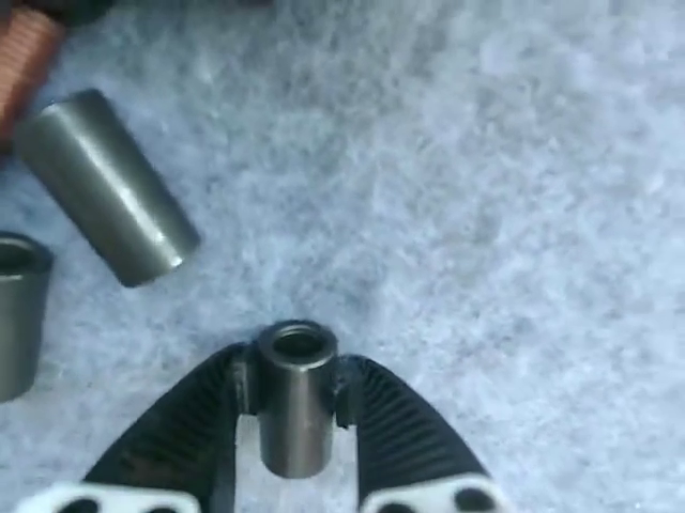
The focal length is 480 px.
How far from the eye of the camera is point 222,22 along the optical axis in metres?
0.095

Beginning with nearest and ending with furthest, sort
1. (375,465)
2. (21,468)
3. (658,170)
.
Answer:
1. (375,465)
2. (658,170)
3. (21,468)

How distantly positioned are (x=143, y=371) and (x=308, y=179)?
0.071 metres

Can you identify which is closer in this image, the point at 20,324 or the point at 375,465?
the point at 375,465

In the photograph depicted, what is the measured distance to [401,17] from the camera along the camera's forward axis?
0.314 ft

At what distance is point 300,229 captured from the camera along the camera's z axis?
0.114 m

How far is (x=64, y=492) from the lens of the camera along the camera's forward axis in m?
0.074

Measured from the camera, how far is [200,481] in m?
0.080

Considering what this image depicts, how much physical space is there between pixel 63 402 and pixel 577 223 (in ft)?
0.470

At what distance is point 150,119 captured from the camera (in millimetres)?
103

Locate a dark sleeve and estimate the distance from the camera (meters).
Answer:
(295, 401), 0.108 meters

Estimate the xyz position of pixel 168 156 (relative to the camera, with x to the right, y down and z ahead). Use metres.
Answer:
(-0.040, -0.022, 0.107)

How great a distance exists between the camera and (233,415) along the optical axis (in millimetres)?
102

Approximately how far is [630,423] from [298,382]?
99 millimetres

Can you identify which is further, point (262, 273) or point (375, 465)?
point (262, 273)

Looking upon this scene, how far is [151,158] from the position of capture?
0.107 meters

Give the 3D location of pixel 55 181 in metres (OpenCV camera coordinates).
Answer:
(-0.056, -0.014, 0.092)

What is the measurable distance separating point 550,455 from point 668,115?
98 millimetres
